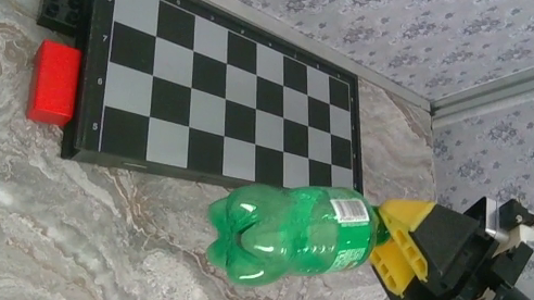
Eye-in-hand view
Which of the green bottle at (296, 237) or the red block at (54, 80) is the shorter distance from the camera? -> the green bottle
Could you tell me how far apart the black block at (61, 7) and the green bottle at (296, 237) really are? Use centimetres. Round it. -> about 29 cm
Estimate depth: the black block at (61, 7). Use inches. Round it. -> about 14 in
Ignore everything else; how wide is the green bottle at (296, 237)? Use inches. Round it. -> about 2 in
